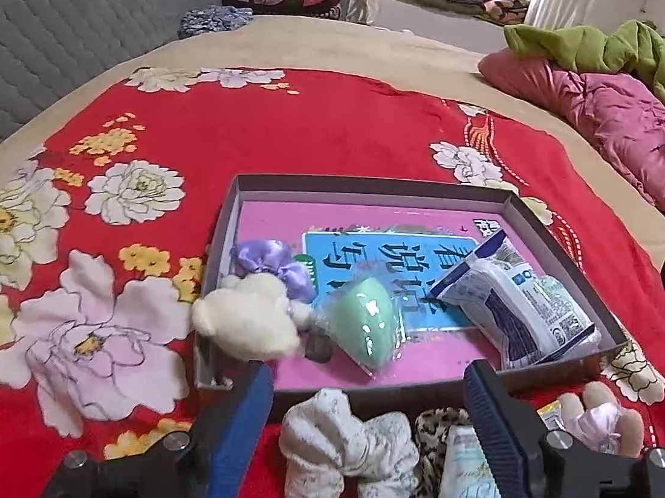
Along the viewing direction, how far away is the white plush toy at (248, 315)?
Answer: Approximately 19.2 cm.
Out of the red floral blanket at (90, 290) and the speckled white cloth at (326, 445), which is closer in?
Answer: The speckled white cloth.
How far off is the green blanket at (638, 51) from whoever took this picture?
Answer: Approximately 77.2 cm.
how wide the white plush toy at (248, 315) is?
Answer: Approximately 5.6 cm.
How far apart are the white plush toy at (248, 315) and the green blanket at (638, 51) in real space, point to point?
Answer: Approximately 127.8 cm.
